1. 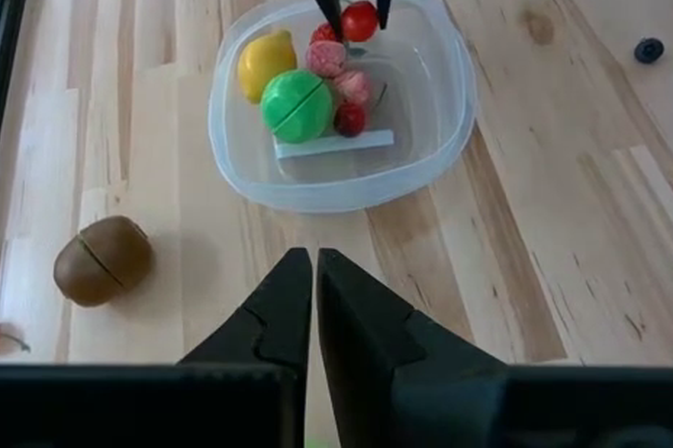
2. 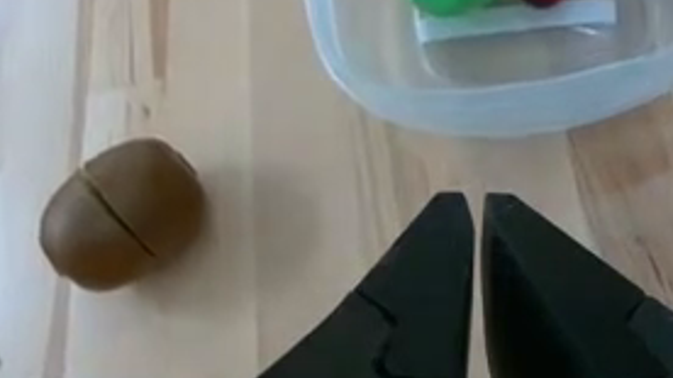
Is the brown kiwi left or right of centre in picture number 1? left
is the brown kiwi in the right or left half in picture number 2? left
